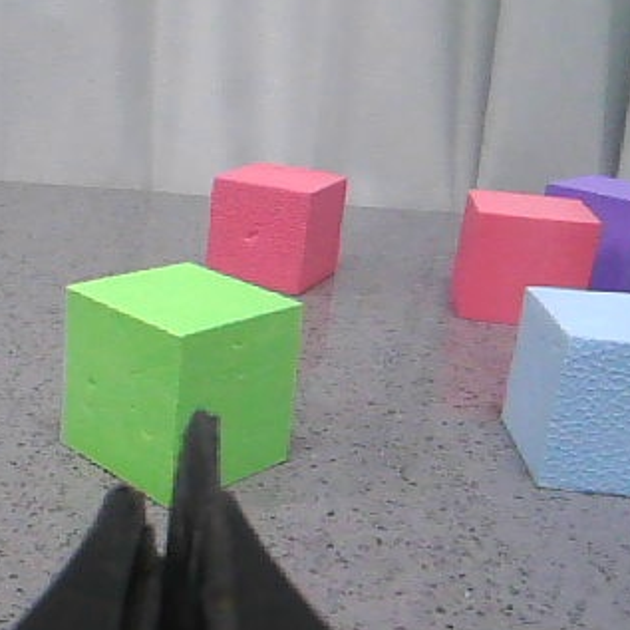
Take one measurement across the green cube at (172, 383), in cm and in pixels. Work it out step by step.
Physical span ≈ 8.3 cm
Edges: (65, 380), (297, 388)
Span in the image = √((297 - 65)² + (388 - 380)²) = 232 px
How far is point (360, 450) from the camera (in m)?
0.373
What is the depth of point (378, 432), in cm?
38.7
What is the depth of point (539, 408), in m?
0.359
